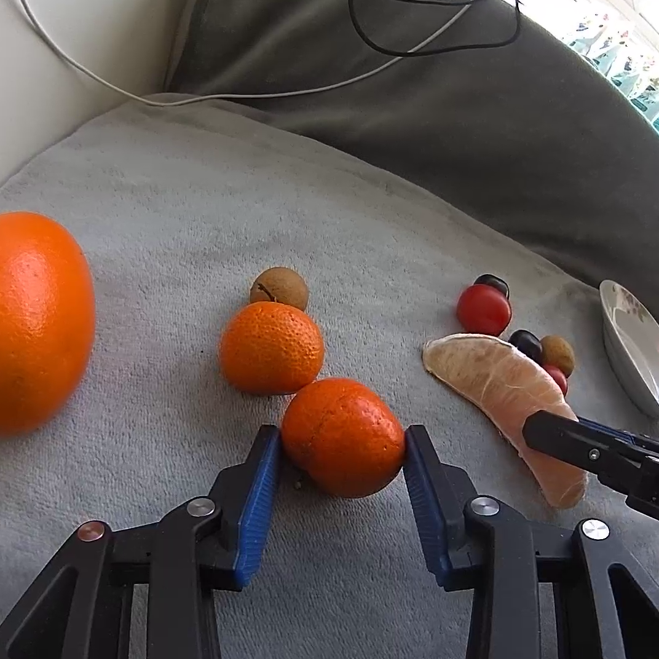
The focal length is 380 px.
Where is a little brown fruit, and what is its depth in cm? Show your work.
Pixel: (280, 288)
Edge pixels: (252, 282), (308, 291)
Size in pixels = sqrt((308 - 252)^2 + (291 - 282)^2) = 57 px
True size ≈ 2.3 cm
Distance = focal length * true size / size in pixels = 380 * 2.3 / 57 = 15.3 cm
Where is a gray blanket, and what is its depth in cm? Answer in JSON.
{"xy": [166, 225], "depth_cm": 16.7}
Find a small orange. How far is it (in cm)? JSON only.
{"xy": [342, 436], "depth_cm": 10.7}
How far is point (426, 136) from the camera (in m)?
0.29
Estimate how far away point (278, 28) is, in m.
0.23
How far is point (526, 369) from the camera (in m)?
0.17
